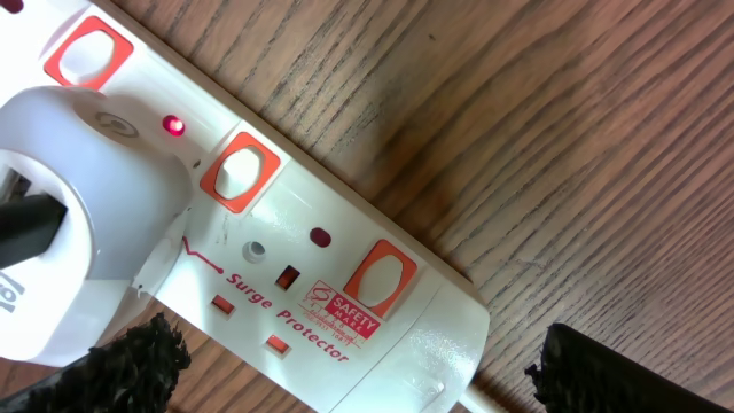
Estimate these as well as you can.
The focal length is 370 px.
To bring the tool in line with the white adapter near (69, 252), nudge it left.
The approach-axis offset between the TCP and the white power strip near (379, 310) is 0.022 meters.
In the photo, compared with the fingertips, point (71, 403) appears lower.
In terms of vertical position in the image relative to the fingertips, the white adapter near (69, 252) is further up.
